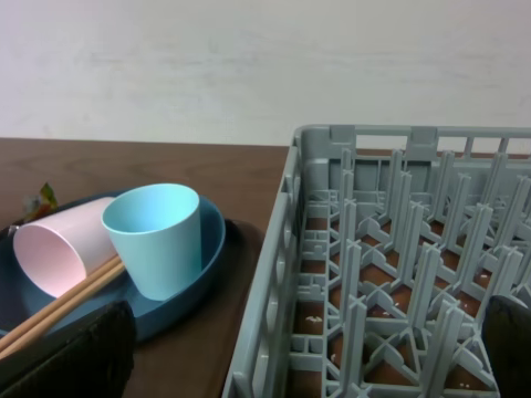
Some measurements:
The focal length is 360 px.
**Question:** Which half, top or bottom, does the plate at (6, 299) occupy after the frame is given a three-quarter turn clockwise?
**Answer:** bottom

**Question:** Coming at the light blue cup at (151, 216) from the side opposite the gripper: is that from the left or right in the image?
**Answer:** left

